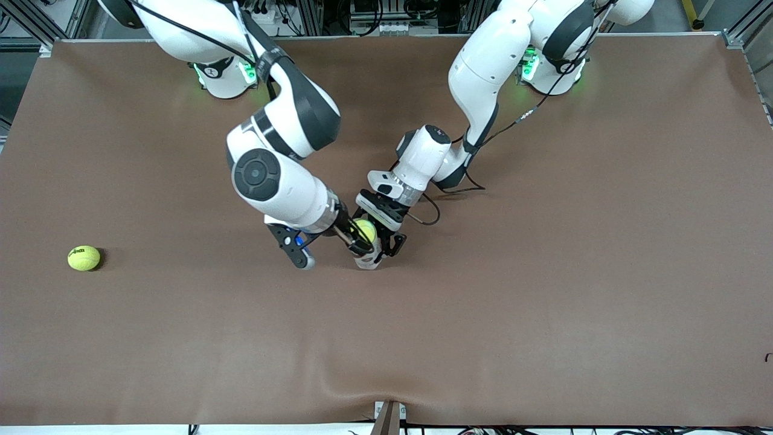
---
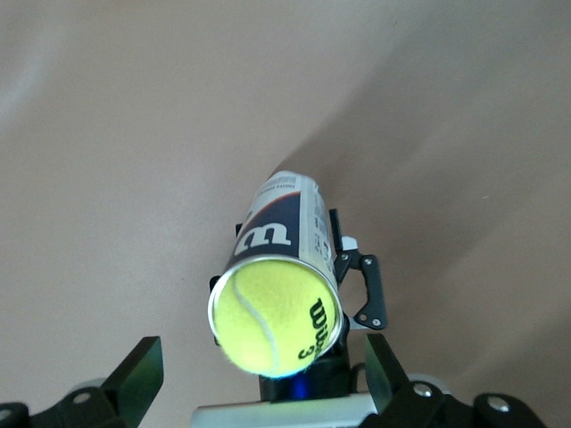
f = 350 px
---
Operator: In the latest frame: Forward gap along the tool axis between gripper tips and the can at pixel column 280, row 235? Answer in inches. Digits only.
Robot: 1.6
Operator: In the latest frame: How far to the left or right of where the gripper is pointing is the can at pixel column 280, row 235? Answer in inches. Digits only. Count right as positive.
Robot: 0.3
